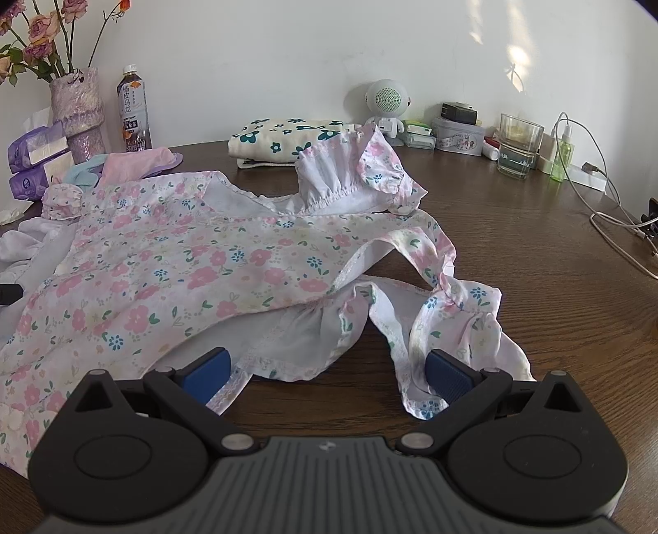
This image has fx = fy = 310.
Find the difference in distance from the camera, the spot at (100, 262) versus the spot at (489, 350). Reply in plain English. Estimated 7.0 cm.
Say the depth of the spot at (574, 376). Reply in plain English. It's roughly 14.5 cm from the lens.
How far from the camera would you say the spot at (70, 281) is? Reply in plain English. 17.7 cm.
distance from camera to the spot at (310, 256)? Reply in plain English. Close to 22.4 cm.
